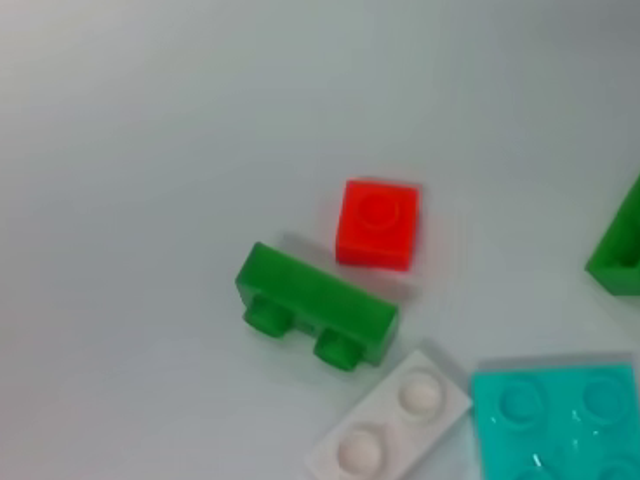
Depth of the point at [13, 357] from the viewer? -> 21.6 cm.
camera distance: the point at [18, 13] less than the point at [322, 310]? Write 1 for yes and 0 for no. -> 0
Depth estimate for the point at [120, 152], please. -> Close to 23.3 cm.
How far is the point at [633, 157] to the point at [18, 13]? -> Somewhere around 14.4 cm.
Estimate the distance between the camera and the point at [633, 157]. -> 22.7 cm, roughly.
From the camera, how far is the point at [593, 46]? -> Depth: 23.8 cm.
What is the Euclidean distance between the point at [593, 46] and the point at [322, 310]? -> They're about 9.2 cm apart.
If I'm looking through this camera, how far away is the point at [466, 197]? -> I'd estimate 22.5 cm.
